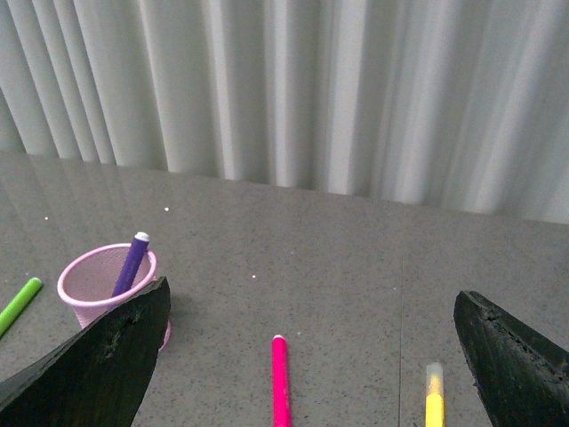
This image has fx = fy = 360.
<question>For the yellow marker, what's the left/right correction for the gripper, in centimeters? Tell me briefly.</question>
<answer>Estimate: 13.0cm to the right.</answer>
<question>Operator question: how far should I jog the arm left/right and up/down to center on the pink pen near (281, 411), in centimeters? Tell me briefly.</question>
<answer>Adjust 1.1cm to the left and 23.3cm down.</answer>
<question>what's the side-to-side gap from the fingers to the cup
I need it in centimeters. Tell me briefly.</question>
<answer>Best guess: 21.2cm to the left.</answer>
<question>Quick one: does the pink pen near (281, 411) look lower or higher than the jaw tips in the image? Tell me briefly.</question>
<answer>The pink pen near (281, 411) is lower in the image.</answer>
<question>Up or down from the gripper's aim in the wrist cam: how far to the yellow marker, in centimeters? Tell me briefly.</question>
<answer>23.3cm down in the wrist view.</answer>
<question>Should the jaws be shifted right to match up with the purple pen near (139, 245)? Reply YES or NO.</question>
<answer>NO</answer>
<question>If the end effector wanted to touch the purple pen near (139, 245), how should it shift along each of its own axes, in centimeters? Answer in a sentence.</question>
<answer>It's 15.2cm to the left, 12.8cm down and 21.1cm forward in the gripper's frame.</answer>
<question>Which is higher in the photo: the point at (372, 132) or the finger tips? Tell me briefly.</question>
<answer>In the photo, the point at (372, 132) appears higher than the finger tips.</answer>
